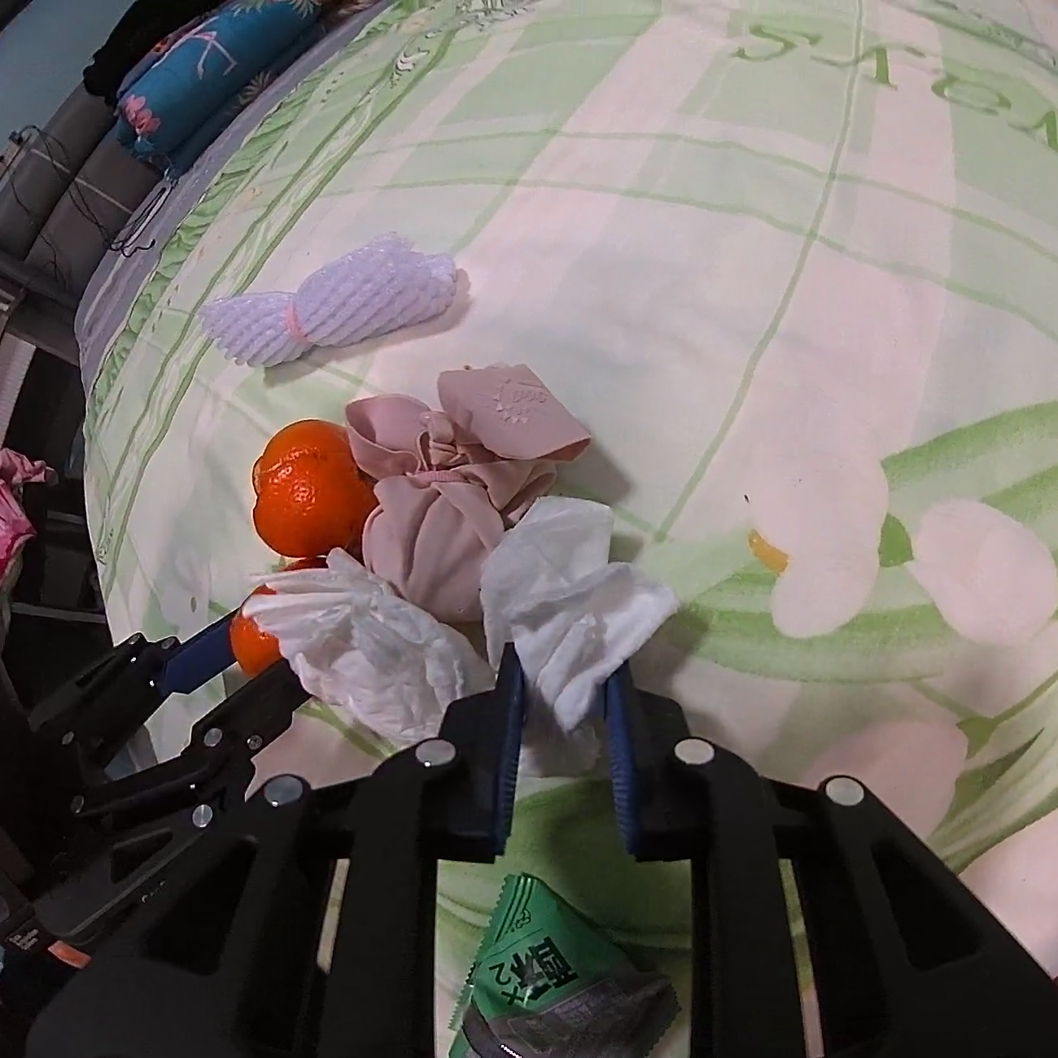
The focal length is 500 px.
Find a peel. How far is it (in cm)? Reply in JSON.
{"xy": [252, 644], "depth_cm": 15.4}
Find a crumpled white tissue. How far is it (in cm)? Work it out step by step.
Location: (566, 619)
Endpoints: (480, 593), (617, 667)
Size in the image = sqrt((617 - 480)^2 + (667 - 593)^2) = 156 px
Actual size: about 3.8 cm
Distance from the camera = focal length * actual size / size in the image = 500 * 3.8 / 156 = 12.2 cm
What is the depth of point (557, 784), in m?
0.132
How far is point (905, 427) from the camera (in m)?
0.119
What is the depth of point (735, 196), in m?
0.157
